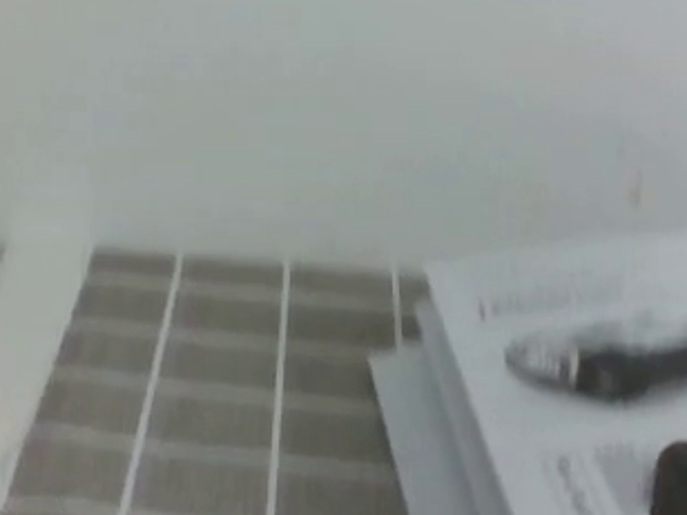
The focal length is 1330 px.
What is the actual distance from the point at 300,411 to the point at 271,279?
0.104 meters

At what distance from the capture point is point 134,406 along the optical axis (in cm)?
50.0

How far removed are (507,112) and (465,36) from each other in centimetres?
4.1

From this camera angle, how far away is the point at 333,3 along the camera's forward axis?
0.553 meters

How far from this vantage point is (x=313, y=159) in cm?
59.2

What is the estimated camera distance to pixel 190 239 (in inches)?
24.04

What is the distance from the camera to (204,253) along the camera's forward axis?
0.614 m

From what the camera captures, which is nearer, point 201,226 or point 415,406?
point 415,406

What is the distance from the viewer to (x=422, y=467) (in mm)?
474

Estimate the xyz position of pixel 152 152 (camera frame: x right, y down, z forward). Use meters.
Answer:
(-0.085, -0.047, 0.587)

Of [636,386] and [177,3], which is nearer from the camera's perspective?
[636,386]

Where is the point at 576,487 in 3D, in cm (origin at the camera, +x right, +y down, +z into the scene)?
(7.6, 7.5, 45.2)

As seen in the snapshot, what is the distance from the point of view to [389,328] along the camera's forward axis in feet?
1.880

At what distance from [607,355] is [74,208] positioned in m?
0.250

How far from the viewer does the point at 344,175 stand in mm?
596

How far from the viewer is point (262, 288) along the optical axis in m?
0.593

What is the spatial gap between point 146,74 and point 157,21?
0.085 ft

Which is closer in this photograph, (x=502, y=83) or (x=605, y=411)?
(x=605, y=411)

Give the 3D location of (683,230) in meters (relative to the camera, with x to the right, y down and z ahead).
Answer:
(0.151, -0.013, 0.616)

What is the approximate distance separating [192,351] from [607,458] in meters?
0.170

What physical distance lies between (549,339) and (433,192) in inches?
4.86
